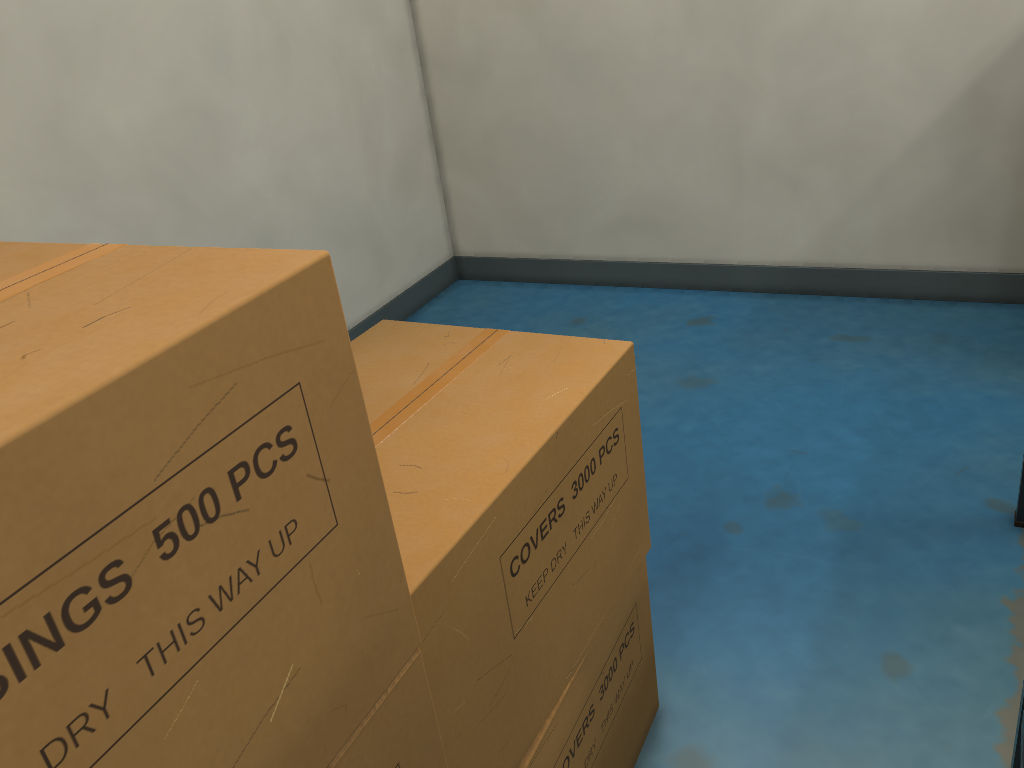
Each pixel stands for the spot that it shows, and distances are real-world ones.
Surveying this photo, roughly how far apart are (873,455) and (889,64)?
1247mm

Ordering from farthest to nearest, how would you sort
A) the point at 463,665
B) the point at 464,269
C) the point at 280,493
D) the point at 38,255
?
the point at 464,269 → the point at 463,665 → the point at 38,255 → the point at 280,493

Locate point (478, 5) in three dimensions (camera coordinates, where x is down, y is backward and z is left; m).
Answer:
(-1.320, -3.207, 0.117)

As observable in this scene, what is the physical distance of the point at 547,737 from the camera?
3.817 ft

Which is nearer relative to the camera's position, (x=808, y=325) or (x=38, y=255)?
(x=38, y=255)

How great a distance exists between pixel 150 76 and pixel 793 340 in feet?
6.478

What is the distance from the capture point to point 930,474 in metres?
2.132

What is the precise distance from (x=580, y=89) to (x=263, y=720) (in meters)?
2.879

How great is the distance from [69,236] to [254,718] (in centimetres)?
188.8

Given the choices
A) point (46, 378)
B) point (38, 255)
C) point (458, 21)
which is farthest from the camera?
point (458, 21)

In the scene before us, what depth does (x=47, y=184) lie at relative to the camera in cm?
211.8

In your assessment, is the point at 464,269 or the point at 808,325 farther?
the point at 464,269

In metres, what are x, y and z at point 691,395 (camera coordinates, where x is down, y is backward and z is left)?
(0.033, -2.626, -0.513)

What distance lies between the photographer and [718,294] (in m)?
3.259

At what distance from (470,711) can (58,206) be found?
67.74 inches

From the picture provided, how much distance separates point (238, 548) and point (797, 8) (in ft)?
8.896

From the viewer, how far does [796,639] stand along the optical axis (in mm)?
1726

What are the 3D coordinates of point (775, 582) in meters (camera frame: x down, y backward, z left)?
(0.405, -1.875, -0.537)

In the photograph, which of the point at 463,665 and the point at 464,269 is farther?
the point at 464,269

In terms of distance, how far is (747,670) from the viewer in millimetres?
1674

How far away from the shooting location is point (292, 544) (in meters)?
0.629

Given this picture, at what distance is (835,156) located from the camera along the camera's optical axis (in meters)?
2.911

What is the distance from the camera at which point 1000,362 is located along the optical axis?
100.48 inches
